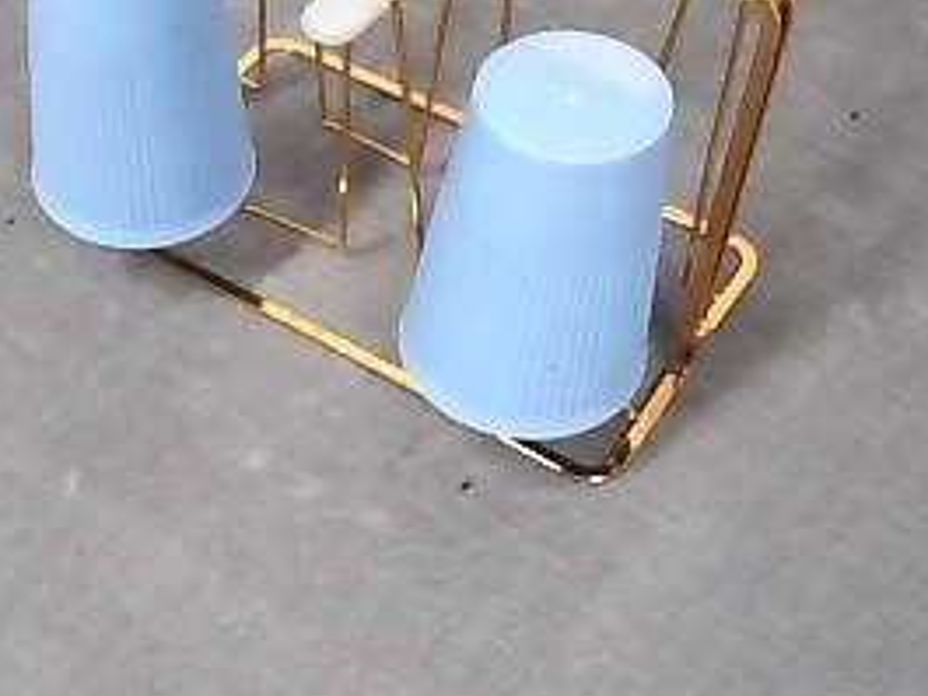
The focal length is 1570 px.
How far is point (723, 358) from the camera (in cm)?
57.0
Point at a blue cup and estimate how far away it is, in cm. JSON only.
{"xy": [145, 159], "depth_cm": 50.5}
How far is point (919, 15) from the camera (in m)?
0.654
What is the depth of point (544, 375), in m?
0.482
